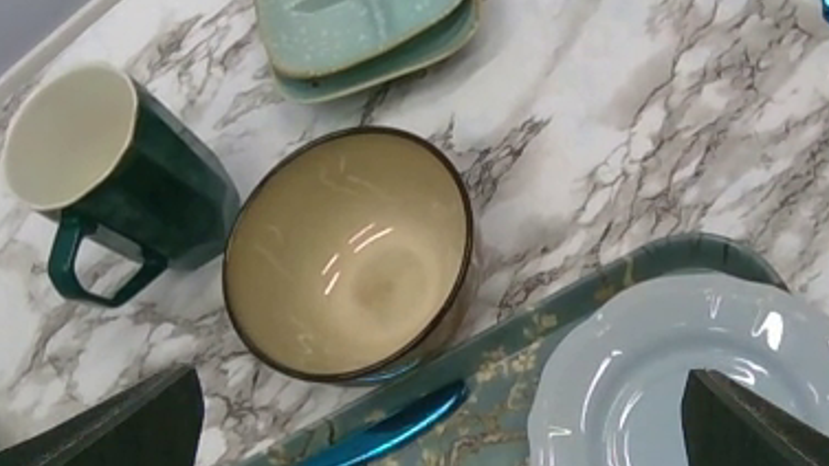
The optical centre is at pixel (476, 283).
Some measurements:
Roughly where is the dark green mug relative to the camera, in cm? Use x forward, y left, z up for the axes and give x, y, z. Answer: (42.0, 18.5, 6.2)
